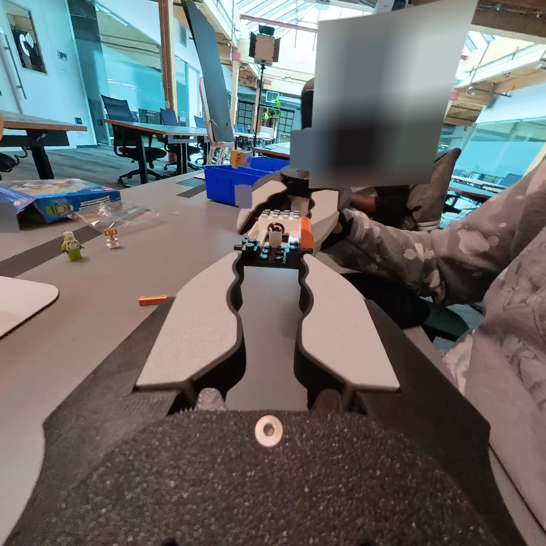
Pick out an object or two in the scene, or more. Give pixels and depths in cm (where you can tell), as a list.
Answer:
- blue bin (230, 181)
- clear plastic bag (124, 211)
- lego car (274, 236): 13.7 cm
- blue cardboard box (68, 198): 44.8 cm
- green minifigure (70, 245): 34.1 cm
- table (88, 310): 27.1 cm

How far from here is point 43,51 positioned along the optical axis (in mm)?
3948

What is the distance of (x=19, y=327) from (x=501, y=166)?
7205mm

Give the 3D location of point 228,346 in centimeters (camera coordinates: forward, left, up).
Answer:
(7.2, 1.4, -2.3)

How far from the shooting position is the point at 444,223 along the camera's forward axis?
2885 mm

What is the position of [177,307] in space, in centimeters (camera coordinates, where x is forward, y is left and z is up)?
(8.6, 3.6, -1.3)

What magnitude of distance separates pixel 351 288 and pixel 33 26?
6.721 metres

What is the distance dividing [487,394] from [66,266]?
535 mm

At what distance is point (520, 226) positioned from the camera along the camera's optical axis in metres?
0.280

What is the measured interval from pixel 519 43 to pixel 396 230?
268.52 inches

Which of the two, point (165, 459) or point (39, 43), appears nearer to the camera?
point (165, 459)

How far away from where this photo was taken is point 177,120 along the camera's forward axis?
426.0cm

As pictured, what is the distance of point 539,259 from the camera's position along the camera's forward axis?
0.766 feet

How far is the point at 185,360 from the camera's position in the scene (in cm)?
6.7

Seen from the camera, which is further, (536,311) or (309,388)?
(536,311)

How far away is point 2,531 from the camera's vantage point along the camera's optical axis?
0.127 metres

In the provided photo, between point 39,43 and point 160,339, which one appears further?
point 39,43

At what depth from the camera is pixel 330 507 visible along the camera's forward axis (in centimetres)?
3.9
